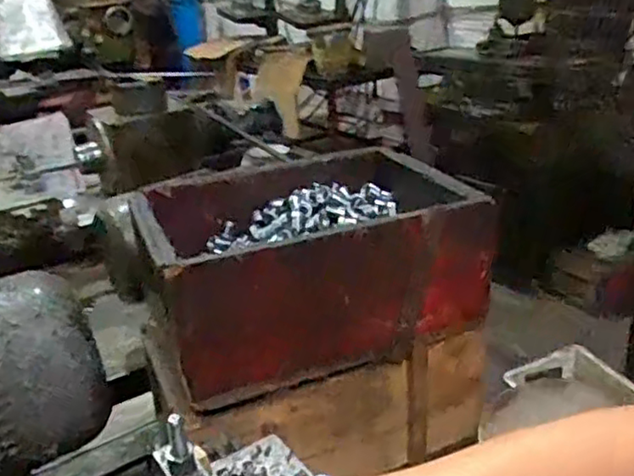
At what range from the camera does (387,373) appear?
727 millimetres

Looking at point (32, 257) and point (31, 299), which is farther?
point (32, 257)

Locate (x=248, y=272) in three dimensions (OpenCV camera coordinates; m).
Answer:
(-0.063, 0.032, 0.608)

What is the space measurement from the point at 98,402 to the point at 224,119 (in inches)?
32.94

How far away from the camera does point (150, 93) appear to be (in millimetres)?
1327

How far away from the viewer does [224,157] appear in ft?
4.612

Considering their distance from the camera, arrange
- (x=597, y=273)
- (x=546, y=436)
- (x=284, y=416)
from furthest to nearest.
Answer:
(x=597, y=273) → (x=284, y=416) → (x=546, y=436)

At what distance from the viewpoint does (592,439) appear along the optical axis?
0.349m

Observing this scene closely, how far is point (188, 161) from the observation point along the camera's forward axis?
1397mm

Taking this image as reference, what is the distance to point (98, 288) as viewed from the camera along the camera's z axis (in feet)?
4.147

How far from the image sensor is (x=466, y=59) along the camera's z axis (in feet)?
8.628

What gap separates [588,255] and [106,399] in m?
2.316

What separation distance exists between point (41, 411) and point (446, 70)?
2.502 m

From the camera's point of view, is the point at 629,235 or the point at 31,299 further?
the point at 629,235

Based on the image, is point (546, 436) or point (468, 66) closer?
point (546, 436)

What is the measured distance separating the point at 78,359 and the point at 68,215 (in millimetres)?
707

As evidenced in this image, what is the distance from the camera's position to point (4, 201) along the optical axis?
3.928 feet

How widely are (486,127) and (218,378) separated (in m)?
2.351

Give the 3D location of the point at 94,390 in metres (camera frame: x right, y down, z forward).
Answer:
(-0.219, 0.150, 0.654)

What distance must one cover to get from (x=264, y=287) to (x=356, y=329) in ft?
0.398

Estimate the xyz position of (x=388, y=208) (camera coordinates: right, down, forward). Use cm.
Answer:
(9.0, -3.7, 83.5)

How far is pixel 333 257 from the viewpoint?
64.0 cm

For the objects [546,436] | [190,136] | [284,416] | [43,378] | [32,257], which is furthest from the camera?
[190,136]
